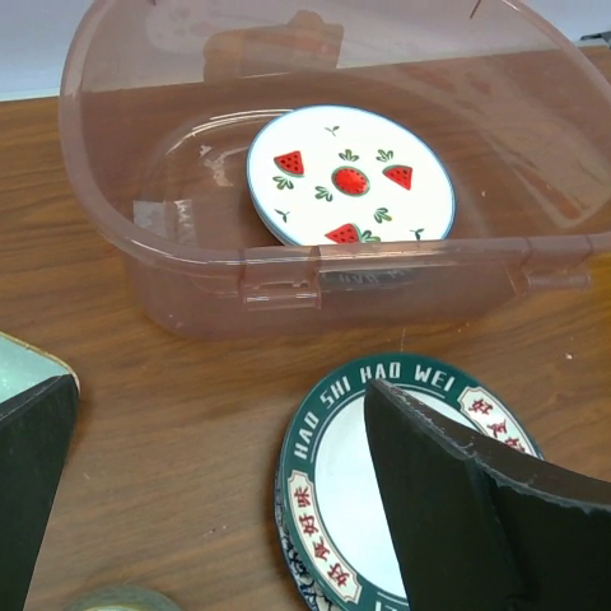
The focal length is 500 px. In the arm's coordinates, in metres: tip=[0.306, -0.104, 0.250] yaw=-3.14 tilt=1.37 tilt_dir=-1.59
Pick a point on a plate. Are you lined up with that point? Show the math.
Plate: at (337, 175)
Spot straight below the gripper: (201, 512)
Offset right in the picture ≈ 0.121 m
Offset up in the picture ≈ 0.312 m
Picture right, in the arm's axes = (cos(yaw), sin(yaw)) = (cos(-3.14), sin(-3.14)) = (-1.000, -0.002)
Picture up, in the arm's axes = (-sin(yaw), cos(yaw)) = (0.002, -1.000)
Move = offset right × picture right + offset up × picture up = 0.121 × (-1.000, -0.002) + 0.312 × (0.002, -1.000) = (-0.120, -0.312) m
New position = tip + move = (0.306, -0.104) + (-0.120, -0.312) = (0.186, -0.416) m
Distance to move = √((-0.120)² + (-0.312)²) = 0.334 m
Lined up (within 0.02 m)? 0.334 ≥ 0.02, so no
